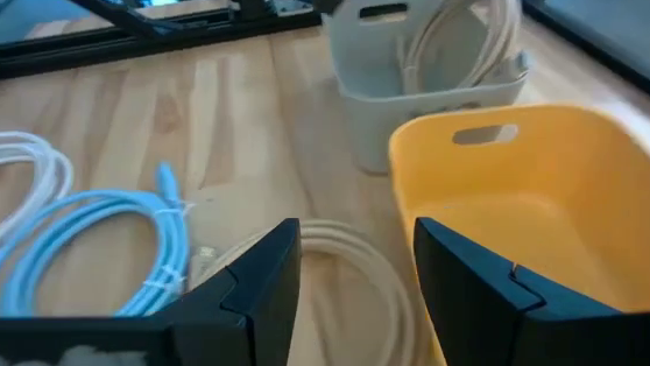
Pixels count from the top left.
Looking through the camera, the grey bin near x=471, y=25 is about 329 millimetres away.
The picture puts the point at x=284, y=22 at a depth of 529 millimetres.
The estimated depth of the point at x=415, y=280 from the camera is 251 millimetres.
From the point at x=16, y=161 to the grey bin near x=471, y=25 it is 453 millimetres.
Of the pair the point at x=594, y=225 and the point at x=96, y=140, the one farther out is the point at x=96, y=140.
